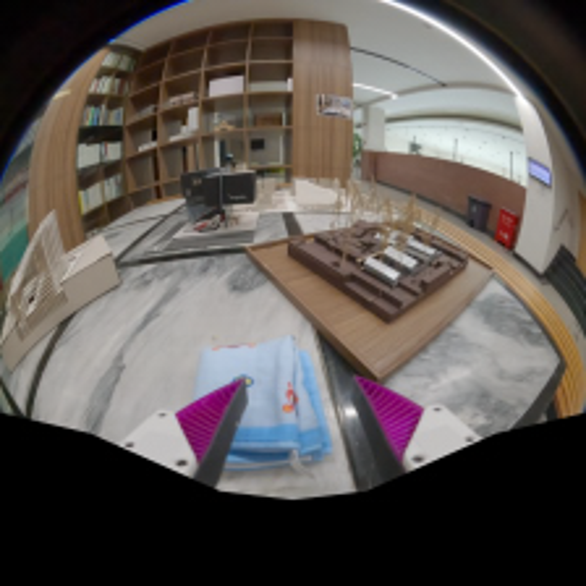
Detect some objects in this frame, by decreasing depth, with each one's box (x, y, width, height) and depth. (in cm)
- wall-mounted screen: [251, 139, 13, 13]; 549.5 cm
- brown architectural model: [288, 220, 180, 102]; 39.5 cm
- wooden board: [246, 241, 246, 138]; 29.1 cm
- blue folded towel: [196, 335, 136, 136]; 17.3 cm

